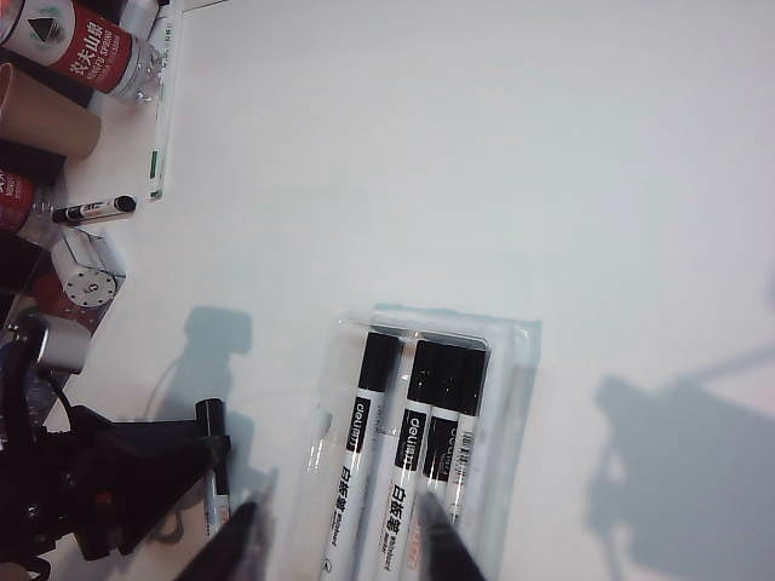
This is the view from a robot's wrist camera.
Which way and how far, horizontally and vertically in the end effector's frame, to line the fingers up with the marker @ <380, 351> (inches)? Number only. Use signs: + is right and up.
[-0.1, -4.0]
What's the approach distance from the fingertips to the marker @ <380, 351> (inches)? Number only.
6.8
